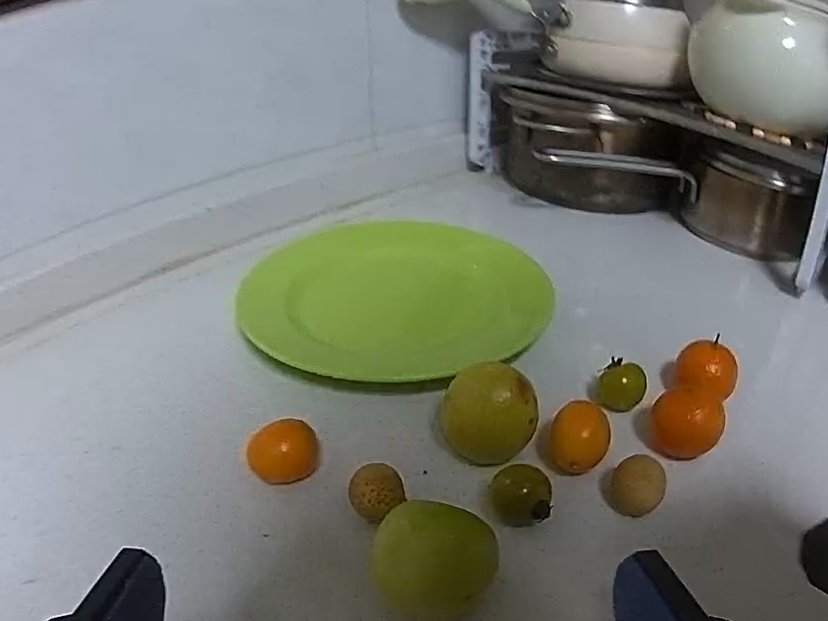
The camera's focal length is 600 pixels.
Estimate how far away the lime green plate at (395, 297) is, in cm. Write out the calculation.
Physical size ≈ 22.0 cm
Edges: (233, 302), (555, 302)
Apparent size = 555 − 233 = 322 px
Distance = focal length × physical size ÷ apparent size = 600 × 22.0 ÷ 322 = 41.0 cm
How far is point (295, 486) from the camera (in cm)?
29.8
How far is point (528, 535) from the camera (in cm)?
26.8
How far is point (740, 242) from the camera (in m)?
0.50
